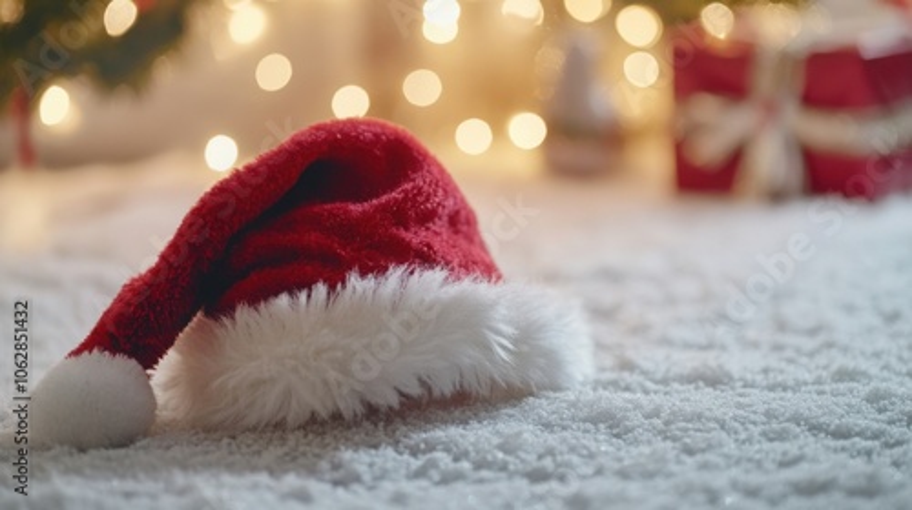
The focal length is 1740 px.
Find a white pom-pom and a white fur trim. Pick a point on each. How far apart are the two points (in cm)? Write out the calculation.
White pom-pom: pixel (92, 403), depth: about 104.5 cm
White fur trim: pixel (369, 352), depth: about 106.7 cm
Gap in the image plane: about 16.8 cm
Depth gap = 106.7 - 104.5 = 2.2 cm
Distance = sqrt(gap in the image plane^2 + depth gap^2) = sqrt(16.8^2 + 2.2^2) = 16.9 cm
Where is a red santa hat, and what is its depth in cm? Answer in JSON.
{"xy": [310, 301], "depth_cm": 106.9}
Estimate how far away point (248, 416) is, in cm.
107.3
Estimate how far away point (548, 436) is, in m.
1.064
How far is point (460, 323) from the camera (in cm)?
108.6
